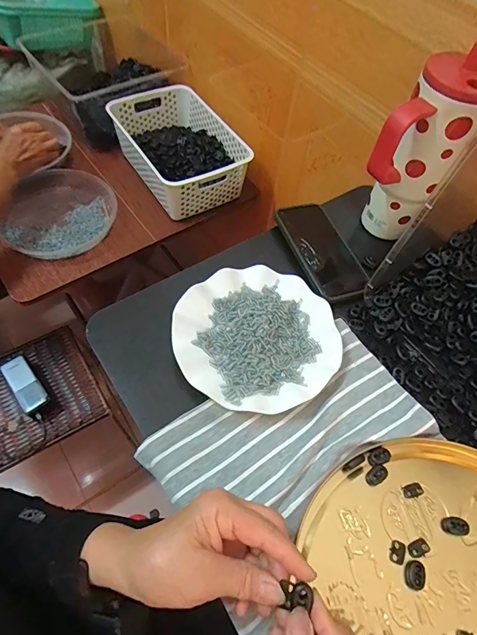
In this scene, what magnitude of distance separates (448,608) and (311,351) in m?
0.254

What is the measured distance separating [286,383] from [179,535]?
193 mm

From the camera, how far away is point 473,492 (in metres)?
0.382

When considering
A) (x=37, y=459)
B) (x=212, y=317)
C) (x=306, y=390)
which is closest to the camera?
(x=306, y=390)

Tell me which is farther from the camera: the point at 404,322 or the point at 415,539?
the point at 404,322

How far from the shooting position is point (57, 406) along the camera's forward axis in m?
0.838

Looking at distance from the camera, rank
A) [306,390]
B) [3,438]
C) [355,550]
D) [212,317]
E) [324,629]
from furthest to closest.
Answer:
[3,438], [212,317], [306,390], [355,550], [324,629]

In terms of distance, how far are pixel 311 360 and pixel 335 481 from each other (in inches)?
4.93

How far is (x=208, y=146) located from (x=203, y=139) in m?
0.026

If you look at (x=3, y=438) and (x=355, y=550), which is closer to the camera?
(x=355, y=550)

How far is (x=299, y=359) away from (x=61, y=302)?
3.639ft

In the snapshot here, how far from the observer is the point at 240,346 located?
435 mm

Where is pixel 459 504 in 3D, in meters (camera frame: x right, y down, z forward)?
(0.214, 0.181, 0.375)

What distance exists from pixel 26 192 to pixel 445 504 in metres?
0.911

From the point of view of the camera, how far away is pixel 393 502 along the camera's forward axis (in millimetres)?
372

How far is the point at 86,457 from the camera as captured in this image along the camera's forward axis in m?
1.061

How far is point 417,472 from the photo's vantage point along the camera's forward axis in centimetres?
38.7

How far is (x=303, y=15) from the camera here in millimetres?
596

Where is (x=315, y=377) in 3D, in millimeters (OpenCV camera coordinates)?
(83, 65, 420)

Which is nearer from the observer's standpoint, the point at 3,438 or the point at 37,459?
the point at 3,438

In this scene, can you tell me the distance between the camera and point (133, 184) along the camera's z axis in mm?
884

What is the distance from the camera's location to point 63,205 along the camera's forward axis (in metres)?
0.859

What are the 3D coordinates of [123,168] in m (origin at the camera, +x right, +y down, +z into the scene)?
(-0.275, -0.355, 0.927)
